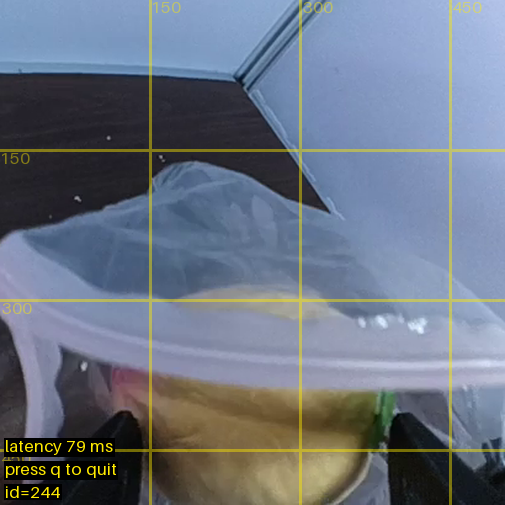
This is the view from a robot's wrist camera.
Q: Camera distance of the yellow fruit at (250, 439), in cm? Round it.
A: 8
